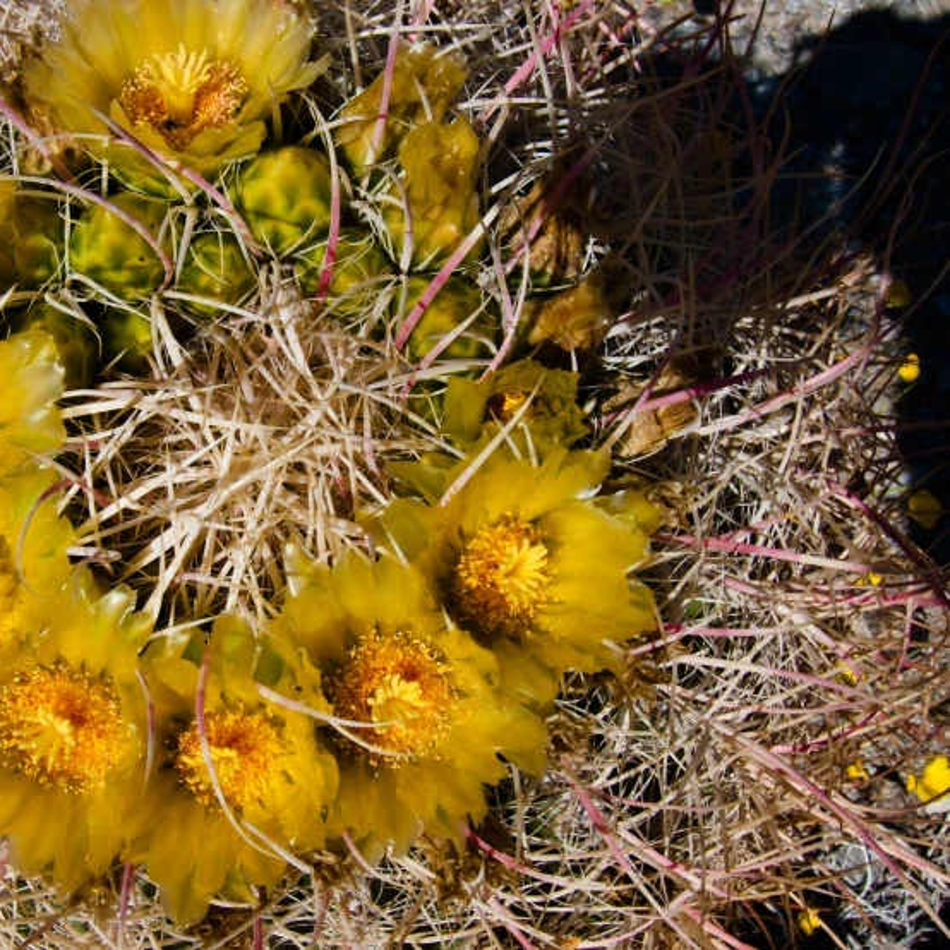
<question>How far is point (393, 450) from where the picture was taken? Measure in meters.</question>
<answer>0.244 m</answer>
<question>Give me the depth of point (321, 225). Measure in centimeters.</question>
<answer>24.5 cm</answer>
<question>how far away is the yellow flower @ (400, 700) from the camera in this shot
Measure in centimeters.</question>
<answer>22.7 cm</answer>
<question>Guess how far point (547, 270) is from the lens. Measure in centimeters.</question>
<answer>25.4 cm</answer>
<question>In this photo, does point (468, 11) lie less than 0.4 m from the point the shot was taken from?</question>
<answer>yes</answer>
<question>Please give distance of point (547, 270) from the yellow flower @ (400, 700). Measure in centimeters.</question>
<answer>7.9 cm</answer>
